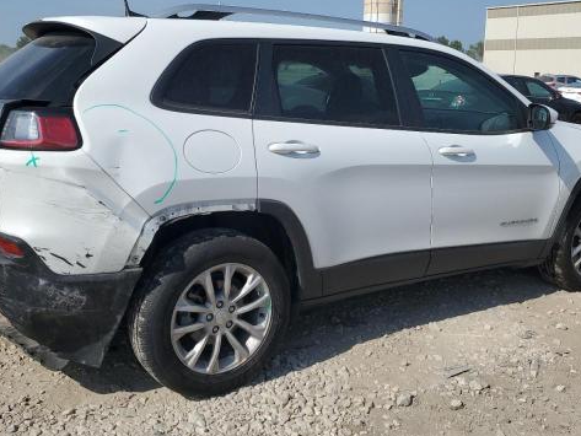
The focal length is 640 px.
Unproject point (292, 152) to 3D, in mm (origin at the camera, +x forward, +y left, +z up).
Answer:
(3186, -12, 323)

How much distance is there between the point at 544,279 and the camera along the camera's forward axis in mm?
4865

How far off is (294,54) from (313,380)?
5.63 ft

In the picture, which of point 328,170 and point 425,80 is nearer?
point 328,170

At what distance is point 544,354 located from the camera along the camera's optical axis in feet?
12.4

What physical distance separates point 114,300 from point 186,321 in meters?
0.38

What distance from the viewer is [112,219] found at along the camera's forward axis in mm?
2760

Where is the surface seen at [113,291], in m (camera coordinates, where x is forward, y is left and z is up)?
(2.84, 0.77, -0.32)

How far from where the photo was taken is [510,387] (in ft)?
11.2

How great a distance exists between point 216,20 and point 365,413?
210cm

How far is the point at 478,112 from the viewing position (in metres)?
4.13

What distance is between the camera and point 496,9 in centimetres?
6751

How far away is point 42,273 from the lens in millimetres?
2767

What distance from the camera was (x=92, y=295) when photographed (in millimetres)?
2818

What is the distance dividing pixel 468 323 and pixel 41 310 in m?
2.64

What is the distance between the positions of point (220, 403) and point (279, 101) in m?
1.52

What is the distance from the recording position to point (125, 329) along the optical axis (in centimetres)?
331

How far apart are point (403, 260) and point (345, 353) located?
0.62 metres

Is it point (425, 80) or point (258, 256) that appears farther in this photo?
point (425, 80)

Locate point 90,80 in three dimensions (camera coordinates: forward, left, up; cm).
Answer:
(280, 88, 60)
